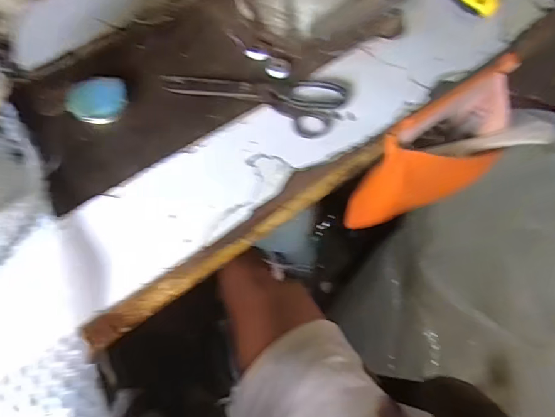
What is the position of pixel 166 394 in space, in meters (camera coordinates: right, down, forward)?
(-0.247, 0.416, 0.905)

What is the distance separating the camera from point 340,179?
0.405 m

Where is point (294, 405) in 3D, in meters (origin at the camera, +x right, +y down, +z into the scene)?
(0.019, 0.221, 0.456)

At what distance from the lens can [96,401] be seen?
0.294 meters

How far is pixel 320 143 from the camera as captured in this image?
39.6 centimetres

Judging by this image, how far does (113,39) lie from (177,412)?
78.0 centimetres

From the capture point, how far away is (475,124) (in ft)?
1.729

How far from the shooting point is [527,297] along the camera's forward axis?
101.3 cm

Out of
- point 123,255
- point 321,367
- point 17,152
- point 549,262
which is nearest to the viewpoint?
point 123,255

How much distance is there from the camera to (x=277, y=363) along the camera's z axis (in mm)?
484

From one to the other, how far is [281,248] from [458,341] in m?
0.647

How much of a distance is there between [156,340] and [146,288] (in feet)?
2.155

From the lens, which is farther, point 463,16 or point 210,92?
point 463,16

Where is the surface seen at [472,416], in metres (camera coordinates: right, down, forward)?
(0.186, 0.198, 0.386)

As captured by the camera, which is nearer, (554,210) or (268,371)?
(268,371)

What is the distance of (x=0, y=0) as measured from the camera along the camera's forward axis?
0.255m

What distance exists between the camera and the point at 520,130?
0.485m

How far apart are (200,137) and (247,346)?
0.300 metres

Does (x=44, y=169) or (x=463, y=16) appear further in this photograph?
(x=463, y=16)

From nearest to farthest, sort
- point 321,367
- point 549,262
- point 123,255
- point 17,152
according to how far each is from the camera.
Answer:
point 123,255 → point 17,152 → point 321,367 → point 549,262

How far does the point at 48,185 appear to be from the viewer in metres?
0.367

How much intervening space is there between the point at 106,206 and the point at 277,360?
0.883ft

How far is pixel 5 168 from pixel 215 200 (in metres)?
0.194
